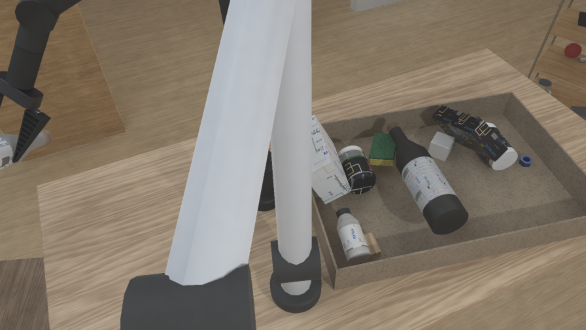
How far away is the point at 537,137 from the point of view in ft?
3.642

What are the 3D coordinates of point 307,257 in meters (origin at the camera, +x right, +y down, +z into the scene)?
(0.024, 0.158, 0.770)

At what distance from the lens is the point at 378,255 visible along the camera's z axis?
3.041 ft

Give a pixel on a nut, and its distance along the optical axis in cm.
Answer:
(527, 160), 110.6 cm

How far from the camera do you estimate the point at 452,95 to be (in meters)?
1.294

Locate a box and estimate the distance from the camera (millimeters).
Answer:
(326,165), 891 millimeters

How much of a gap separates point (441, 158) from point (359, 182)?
24.7cm

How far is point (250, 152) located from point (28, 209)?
2180mm

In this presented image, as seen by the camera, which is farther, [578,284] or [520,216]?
[578,284]

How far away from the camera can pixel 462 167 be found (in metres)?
1.100

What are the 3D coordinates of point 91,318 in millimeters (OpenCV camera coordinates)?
(-382, 291, 854)

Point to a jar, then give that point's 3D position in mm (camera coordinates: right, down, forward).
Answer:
(357, 169), at (143, 11, 1003)

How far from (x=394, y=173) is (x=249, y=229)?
804mm

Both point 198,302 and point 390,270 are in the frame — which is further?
point 390,270

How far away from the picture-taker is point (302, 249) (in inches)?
29.40

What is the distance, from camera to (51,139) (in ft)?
3.117

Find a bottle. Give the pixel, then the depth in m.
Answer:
(352, 238), 0.893 m

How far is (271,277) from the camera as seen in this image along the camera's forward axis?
0.872 metres

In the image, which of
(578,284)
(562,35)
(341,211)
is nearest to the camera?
(341,211)

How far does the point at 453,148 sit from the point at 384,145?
20.4 centimetres

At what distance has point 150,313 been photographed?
28.8 cm
